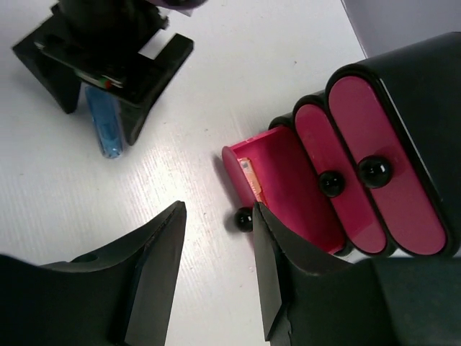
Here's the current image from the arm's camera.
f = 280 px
The TCP must translate sideways to align with the black knob near (375,169), by 0.133 meters right.
The forward offset of the black knob near (375,169) from the gripper's fingertips along the approach axis is 0.080 meters.
